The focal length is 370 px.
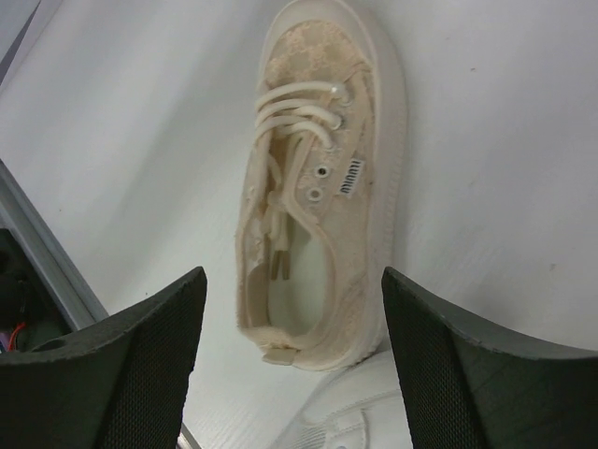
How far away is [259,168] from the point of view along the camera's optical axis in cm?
20.8

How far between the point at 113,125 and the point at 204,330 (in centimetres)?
24.4

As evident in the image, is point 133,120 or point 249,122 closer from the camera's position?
point 249,122

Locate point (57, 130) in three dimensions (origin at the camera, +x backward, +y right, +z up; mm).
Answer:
(-437, -290, 115)

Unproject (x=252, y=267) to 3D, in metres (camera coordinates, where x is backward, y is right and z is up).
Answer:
(-0.218, -0.026, -0.025)

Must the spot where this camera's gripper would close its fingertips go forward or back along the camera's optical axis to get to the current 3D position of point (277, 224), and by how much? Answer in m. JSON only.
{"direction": "forward", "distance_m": 0.073}

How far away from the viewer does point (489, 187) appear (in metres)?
0.22

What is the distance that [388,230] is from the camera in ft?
0.75

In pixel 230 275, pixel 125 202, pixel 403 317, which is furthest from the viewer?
pixel 125 202

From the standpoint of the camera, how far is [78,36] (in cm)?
43.9

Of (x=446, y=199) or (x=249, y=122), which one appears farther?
(x=249, y=122)

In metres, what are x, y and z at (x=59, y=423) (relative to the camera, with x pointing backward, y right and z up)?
(-0.061, -0.040, -0.033)

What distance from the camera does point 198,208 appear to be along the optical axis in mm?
322

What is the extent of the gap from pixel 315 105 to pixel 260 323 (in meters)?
0.13

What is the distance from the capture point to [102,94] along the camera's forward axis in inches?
15.95

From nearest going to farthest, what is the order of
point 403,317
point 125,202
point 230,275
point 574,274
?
point 403,317 < point 574,274 < point 230,275 < point 125,202

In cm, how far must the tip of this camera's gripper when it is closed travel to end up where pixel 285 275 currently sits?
8.0

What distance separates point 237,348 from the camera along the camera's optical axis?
28.8 centimetres

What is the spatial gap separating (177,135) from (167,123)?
2.0 cm

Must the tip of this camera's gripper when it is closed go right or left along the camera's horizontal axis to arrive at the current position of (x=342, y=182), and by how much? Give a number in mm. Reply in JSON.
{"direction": "right", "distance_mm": 26}

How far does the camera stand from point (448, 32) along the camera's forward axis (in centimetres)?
24.2

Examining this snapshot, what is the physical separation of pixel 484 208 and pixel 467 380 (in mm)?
170

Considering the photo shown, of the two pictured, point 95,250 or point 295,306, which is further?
point 95,250

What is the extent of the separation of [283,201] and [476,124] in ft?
0.44

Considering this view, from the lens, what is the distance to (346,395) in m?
0.20

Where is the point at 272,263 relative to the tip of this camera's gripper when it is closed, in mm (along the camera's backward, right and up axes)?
(-79, -14, -3)

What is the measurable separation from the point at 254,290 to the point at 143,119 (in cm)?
24.9
